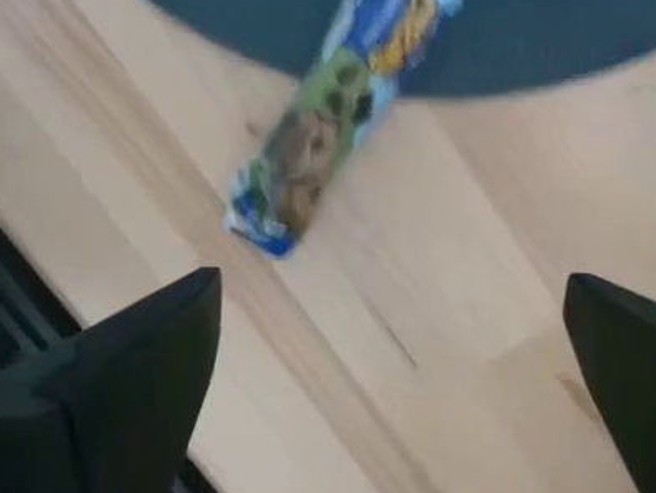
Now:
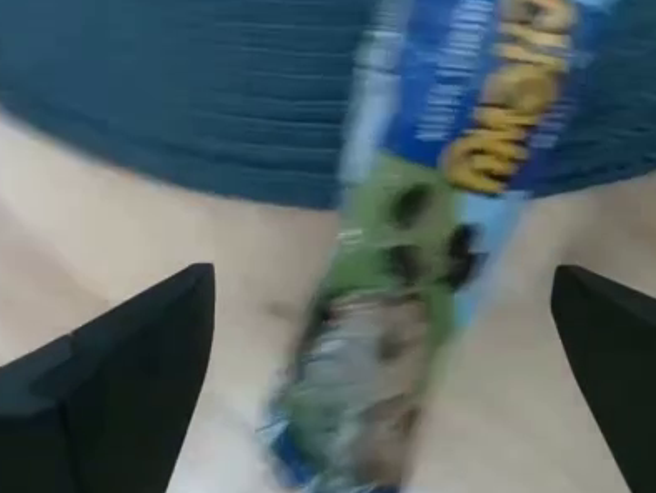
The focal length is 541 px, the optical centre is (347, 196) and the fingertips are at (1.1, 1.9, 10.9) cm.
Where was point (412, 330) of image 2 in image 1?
[330, 139]
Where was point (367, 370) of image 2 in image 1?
[303, 154]
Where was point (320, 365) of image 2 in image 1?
[280, 148]
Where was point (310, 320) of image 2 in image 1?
[278, 127]
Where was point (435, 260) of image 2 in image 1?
[350, 105]
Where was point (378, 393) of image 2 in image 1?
[306, 169]
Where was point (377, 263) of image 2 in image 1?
[323, 98]
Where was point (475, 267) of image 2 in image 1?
[366, 118]
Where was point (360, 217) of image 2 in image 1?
[320, 76]
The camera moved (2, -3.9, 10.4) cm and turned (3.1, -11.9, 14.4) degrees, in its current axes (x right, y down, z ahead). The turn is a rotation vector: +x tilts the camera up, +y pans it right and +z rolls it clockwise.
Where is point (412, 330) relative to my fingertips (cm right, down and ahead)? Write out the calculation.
Match in image 1: (330, 139)
Lens distortion: small
Without the rotation = (330, 139) rotated by (-3.1, 11.9, -14.4) degrees = (432, 160)
Shift in y = 160 − 330 = -170 px
Pixels from centre = 160 − 196 = -36 px
Depth = (focal length × move down − pixels from centre × move ahead) / shift = (541 × (-3.9) − (-36) × 10.4) / (-170) = (-2109.9 − (-374.4)) / (-170) = -1735.5 / (-170) = 10.2 cm
Right of the camera = (x − centre x) × depth / focal length = (412 − 347) × 10.2 / 541 = 1.2 cm
Down from the camera = (y − centre y) × depth / focal length = (330 − 196) × 10.2 / 541 = 2.5 cm
Offset = (right, down, depth) − fingertips = (1.2, 2.5, 10.2) − (1.1, 1.9, 10.9) = (0.1, 0.6, -0.7) cm
Would closing now pinch that exact spot? yes
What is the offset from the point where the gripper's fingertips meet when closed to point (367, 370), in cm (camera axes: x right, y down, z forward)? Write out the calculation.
Match in image 1: (303, 154)
Lens distortion: small
Without the rotation = (303, 154) rotated by (-3.1, 11.9, -14.4) degrees = (409, 181)
Shift in y = 181 − 370 = -189 px
Pixels from centre = 181 − 196 = -15 px
Depth = (focal length × move down − pixels from centre × move ahead) / shift = (541 × (-3.9) − (-15) × 10.4) / (-189) = (-2109.9 − (-156)) / (-189) = -1953.9 / (-189) = 10.3 cm
Right of the camera = (x − centre x) × depth / focal length = (367 − 347) × 10.3 / 541 = 0.4 cm
Down from the camera = (y − centre y) × depth / focal length = (370 − 196) × 10.3 / 541 = 3.3 cm
Offset = (right, down, depth) − fingertips = (0.4, 3.3, 10.3) − (1.1, 1.9, 10.9) = (-0.7, 1.4, -0.6) cm
Would closing now pinch that exact spot? maybe
